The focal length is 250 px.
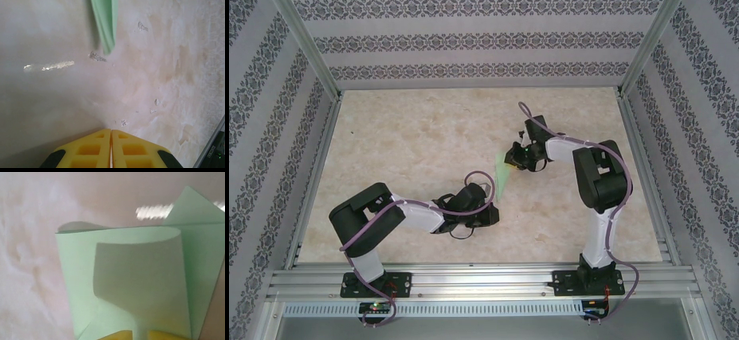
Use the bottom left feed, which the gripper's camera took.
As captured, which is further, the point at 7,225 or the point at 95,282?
the point at 7,225

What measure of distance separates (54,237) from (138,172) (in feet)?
0.186

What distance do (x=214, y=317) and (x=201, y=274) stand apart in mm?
15

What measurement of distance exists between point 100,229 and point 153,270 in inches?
1.03

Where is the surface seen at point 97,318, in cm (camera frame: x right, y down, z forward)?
(-0.6, 2.7, 10.9)

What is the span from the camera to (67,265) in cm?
11.2

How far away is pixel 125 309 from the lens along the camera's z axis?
0.096 metres

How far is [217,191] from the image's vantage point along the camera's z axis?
0.065 meters

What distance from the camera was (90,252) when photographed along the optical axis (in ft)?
0.327

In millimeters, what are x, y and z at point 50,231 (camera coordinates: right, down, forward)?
(-29, -12, 120)

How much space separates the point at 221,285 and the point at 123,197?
0.044 metres

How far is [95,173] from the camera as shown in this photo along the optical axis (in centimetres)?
9.2

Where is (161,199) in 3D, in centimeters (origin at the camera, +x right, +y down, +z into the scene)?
(1.6, -1.8, 7.7)

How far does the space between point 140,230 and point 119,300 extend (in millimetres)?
30

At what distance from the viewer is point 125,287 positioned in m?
0.092

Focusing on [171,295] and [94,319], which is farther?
[94,319]

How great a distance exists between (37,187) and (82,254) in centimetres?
4.0

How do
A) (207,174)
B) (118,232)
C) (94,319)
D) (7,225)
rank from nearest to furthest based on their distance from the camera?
(207,174) → (118,232) → (94,319) → (7,225)

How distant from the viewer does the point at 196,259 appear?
0.073 metres

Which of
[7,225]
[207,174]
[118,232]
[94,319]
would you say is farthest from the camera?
[7,225]

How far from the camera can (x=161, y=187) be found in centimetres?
7.6

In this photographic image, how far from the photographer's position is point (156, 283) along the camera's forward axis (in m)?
0.083

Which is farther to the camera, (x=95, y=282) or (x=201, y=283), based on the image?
(x=95, y=282)
